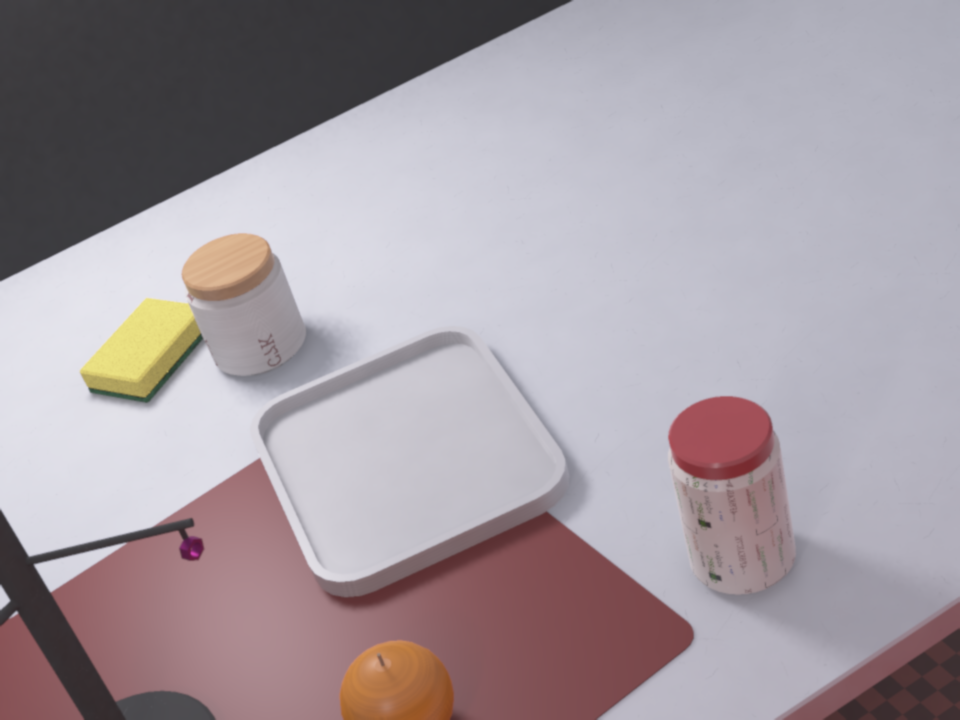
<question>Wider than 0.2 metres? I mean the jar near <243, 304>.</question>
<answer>no</answer>
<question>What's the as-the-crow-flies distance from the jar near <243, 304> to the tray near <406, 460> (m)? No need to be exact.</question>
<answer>0.2</answer>
